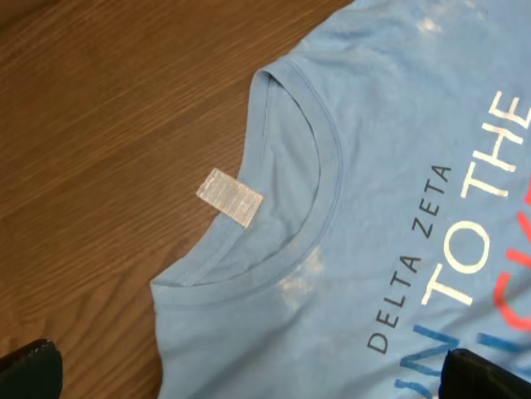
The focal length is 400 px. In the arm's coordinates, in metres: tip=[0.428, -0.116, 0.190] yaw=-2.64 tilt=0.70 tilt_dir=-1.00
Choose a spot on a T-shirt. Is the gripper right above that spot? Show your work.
T-shirt: at (442, 237)
Spot straight below the gripper: (268, 335)
Gap right in the picture: about 0.129 m
Gap up in the picture: about 0.071 m
Picture right, in the arm's axes = (cos(yaw), sin(yaw)) = (cos(-2.64), sin(-2.64)) = (-0.877, -0.481)
Picture up, in the arm's axes = (-sin(yaw), cos(yaw)) = (0.481, -0.877)
Move = gap right * picture right + gap up * picture up = 0.129 * (-0.877, -0.481) + 0.071 * (0.481, -0.877) = (-0.079, -0.124) m
Target = tip + move = (0.428, -0.116) + (-0.079, -0.124) = (0.349, -0.240) m
Length of the move = sqrt((-0.079)^2 + (-0.124)^2) = 0.147 m
Lined up (within 0.02 m)? 0.147 >= 0.02, so no
